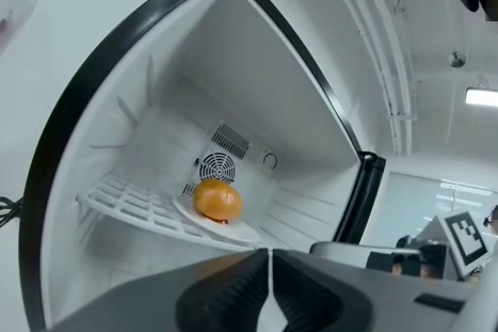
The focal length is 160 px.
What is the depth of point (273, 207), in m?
0.424
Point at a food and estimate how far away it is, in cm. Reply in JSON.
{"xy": [217, 200], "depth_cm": 23.0}
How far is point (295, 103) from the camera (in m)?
0.242
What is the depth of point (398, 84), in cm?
150.1
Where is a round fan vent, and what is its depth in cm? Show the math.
Location: (217, 166)
Endpoints: (201, 165), (235, 169)
Size in pixels = sqrt((235 - 201)**2 + (169 - 165)**2) = 34 px
Actual size ~ 7.6 cm
Depth = focal length * actual size / size in pixels = 160 * 7.6 / 34 = 35.8 cm
